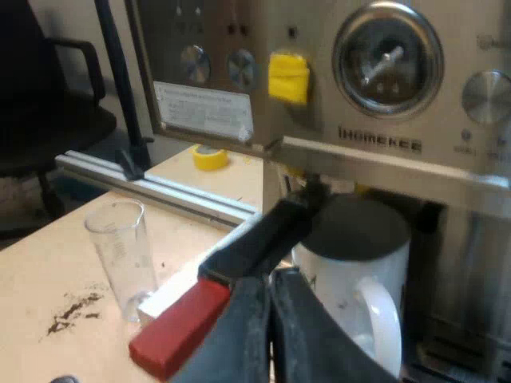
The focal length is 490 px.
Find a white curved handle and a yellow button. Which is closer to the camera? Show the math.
White curved handle: pixel (378, 301), depth ~ 29.6 cm
Yellow button: pixel (288, 71), depth ~ 22.5 cm
Depths: 22.5 < 29.6
Closer: yellow button
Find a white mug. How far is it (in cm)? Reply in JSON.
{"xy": [352, 259], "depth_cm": 30.7}
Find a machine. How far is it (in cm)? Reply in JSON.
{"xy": [389, 97], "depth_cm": 20.9}
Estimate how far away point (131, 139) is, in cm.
102.3
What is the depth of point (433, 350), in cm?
35.5
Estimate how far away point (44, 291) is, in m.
0.545
